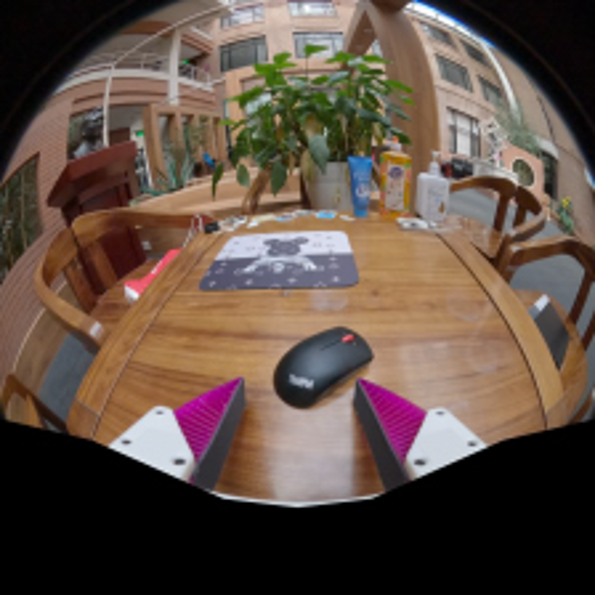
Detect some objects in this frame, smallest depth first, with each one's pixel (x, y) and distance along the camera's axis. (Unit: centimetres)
black computer mouse: [312, 367], 19.3 cm
gray mouse pad: [304, 258], 39.5 cm
yellow bottle: [394, 163], 46.0 cm
white pump bottle: [431, 197], 49.2 cm
blue tube: [359, 168], 49.5 cm
red book: [136, 288], 58.2 cm

